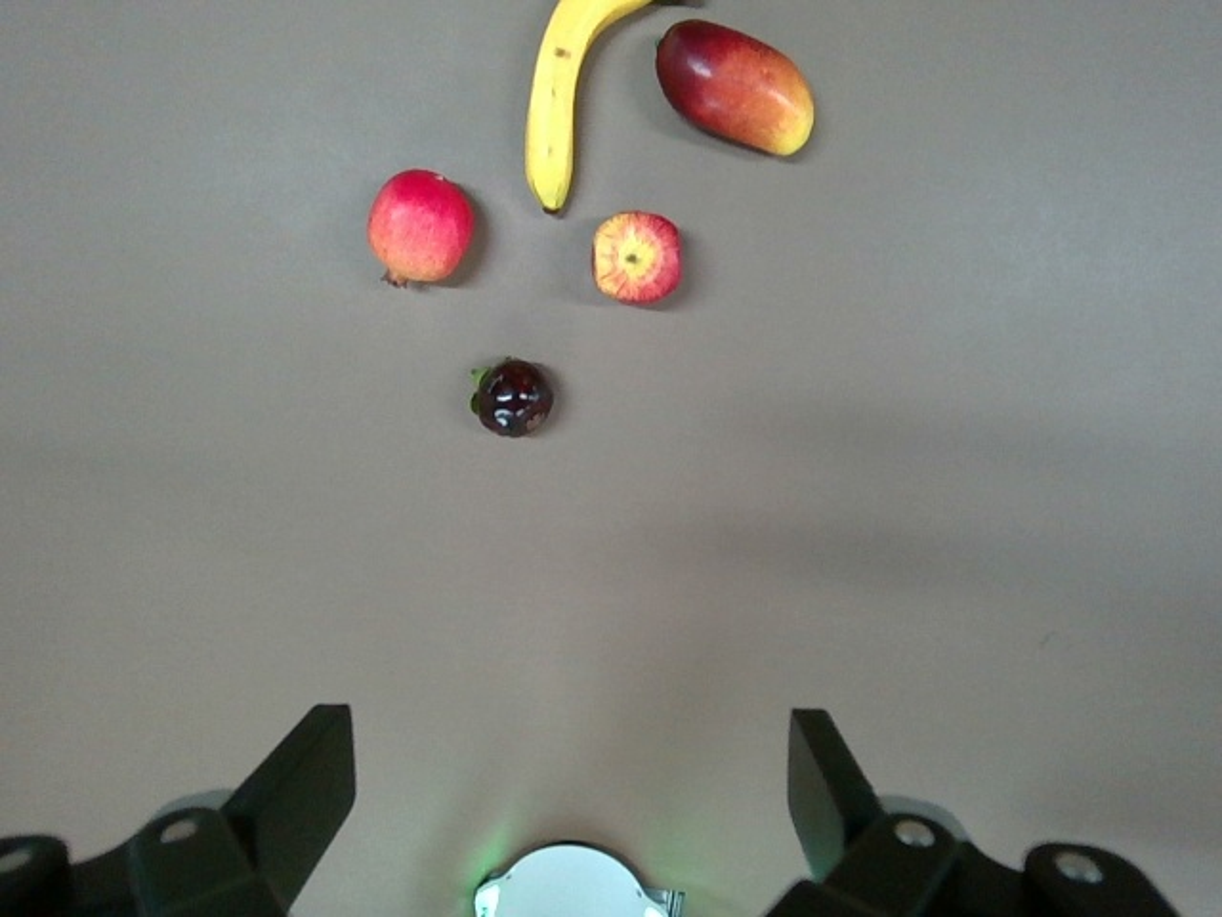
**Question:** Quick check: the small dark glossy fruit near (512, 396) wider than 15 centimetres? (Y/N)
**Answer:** N

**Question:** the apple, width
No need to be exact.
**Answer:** 6 centimetres

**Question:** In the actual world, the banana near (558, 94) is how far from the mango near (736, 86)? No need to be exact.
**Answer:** 12 centimetres

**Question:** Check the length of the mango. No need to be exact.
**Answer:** 12 centimetres

